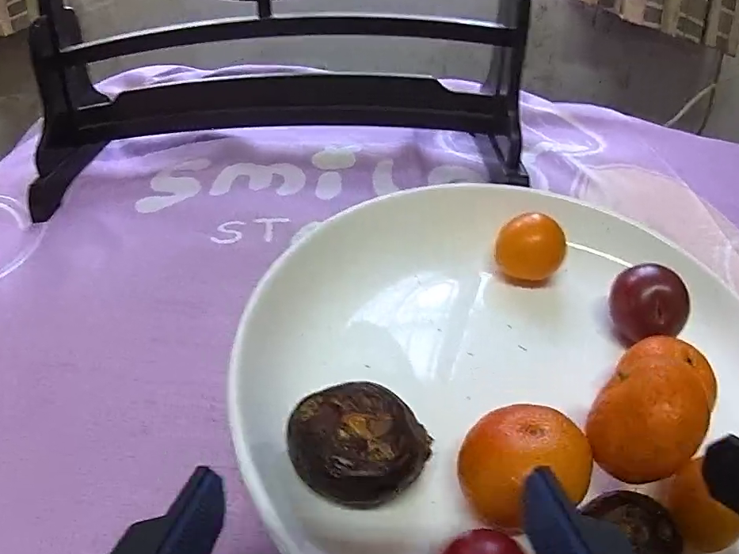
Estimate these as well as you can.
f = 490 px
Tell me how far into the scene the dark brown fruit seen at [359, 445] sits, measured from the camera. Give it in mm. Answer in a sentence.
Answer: In this image, the depth of the dark brown fruit seen at [359, 445] is roughly 144 millimetres.
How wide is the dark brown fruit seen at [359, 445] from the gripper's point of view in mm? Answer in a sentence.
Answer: Side to side, the width of the dark brown fruit seen at [359, 445] is about 40 millimetres.
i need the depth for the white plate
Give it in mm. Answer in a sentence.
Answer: Looking through the camera, the white plate is about 229 millimetres away.
